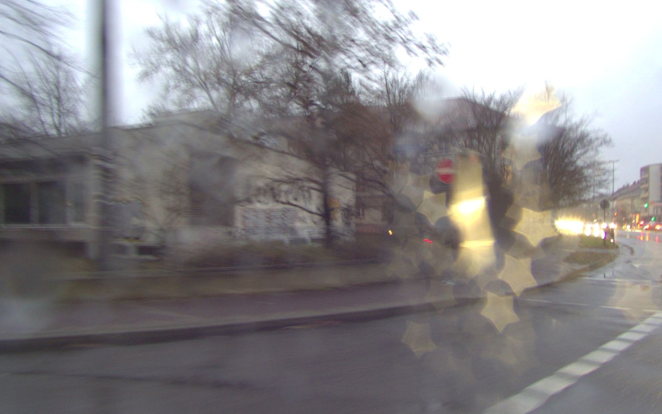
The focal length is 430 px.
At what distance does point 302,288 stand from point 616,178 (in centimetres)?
3722

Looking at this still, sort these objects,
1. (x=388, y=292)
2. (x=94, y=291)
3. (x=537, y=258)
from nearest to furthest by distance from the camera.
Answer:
(x=94, y=291), (x=388, y=292), (x=537, y=258)

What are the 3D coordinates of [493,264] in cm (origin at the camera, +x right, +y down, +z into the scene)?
(560, 189, 1462)

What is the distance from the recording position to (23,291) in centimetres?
742

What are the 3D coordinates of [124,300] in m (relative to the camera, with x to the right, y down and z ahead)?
(-3.64, 1.60, 7.60)

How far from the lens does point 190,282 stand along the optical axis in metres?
8.17

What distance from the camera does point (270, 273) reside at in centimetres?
882

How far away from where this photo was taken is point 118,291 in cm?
779

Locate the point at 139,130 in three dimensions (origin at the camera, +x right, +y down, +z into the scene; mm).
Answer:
(-7447, -2841, 16944)

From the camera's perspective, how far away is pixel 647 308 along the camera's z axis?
7611 mm

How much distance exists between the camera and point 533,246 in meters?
21.7

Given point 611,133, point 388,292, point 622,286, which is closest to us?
point 388,292

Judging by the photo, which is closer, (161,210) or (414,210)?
(161,210)

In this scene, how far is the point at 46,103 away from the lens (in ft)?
36.8

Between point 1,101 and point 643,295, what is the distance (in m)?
15.5

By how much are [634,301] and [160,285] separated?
9215 millimetres

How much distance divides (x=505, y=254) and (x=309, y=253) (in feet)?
30.0

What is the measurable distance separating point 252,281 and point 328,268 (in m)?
1.75

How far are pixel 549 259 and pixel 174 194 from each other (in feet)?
47.5

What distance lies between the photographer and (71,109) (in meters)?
11.2

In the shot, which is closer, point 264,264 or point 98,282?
point 98,282

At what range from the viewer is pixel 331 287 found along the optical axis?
9.38 meters

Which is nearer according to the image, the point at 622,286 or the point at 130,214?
the point at 622,286
